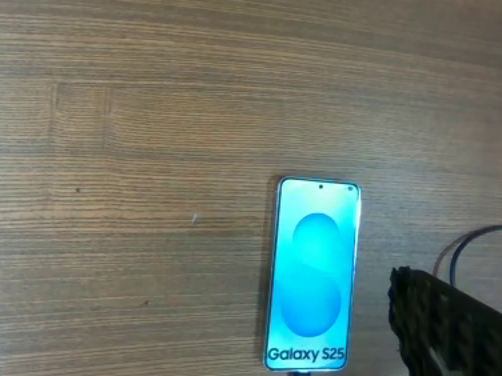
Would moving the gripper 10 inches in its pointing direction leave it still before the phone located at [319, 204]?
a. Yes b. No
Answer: b
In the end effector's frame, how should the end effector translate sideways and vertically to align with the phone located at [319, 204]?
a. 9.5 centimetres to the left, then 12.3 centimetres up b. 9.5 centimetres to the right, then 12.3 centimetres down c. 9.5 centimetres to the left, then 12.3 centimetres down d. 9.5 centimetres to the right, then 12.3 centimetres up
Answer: b
